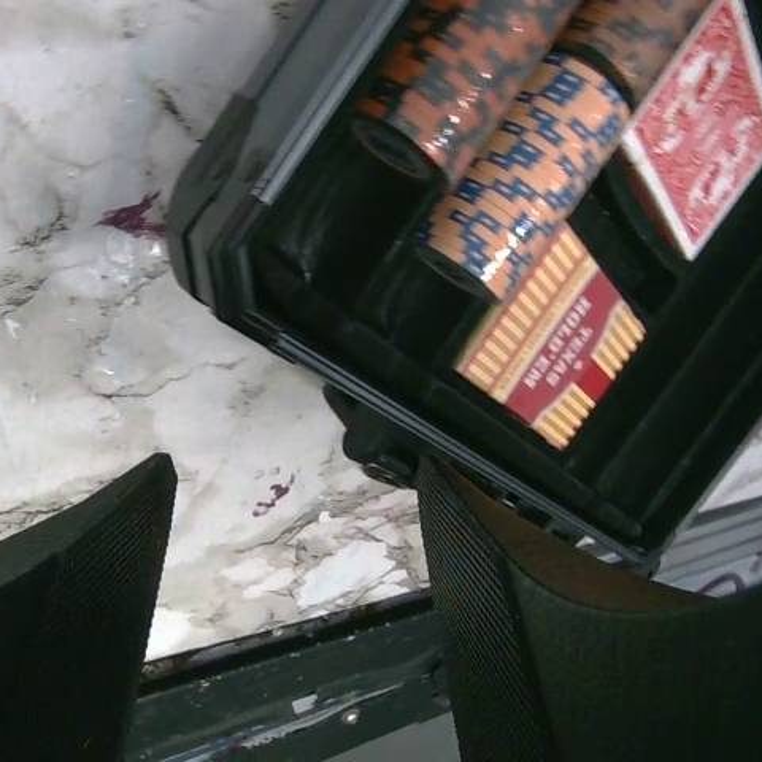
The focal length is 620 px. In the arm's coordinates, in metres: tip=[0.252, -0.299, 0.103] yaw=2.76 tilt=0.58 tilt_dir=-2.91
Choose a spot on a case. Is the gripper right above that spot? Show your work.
Case: pixel (305, 302)
Going straight down, the gripper lands at: (183, 327)
Offset right in the picture ≈ 0.018 m
Offset up in the picture ≈ 0.028 m
Picture right, in the arm's axes = (cos(yaw), sin(yaw)) = (cos(2.76), sin(2.76)) = (-0.928, 0.372)
Picture up, in the arm's axes = (-sin(yaw), cos(yaw)) = (-0.372, -0.928)
Move = offset right × picture right + offset up × picture up = 0.018 × (-0.928, 0.372) + 0.028 × (-0.372, -0.928) = (-0.027, -0.019) m
New position = tip + move = (0.252, -0.299) + (-0.027, -0.019) = (0.225, -0.318) m
Length of the move = √((-0.027)² + (-0.019)²) = 0.033 m
Lined up (within 0.02 m)? 0.033 ≥ 0.02, so no
